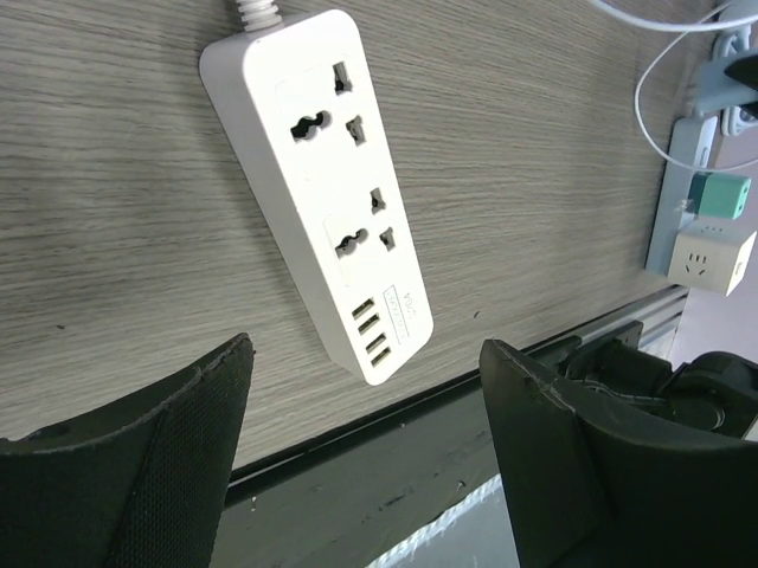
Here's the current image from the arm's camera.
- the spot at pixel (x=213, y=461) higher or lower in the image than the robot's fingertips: lower
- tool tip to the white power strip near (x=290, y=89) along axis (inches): 2.6
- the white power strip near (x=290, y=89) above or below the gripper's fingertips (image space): above
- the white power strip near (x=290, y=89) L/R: left
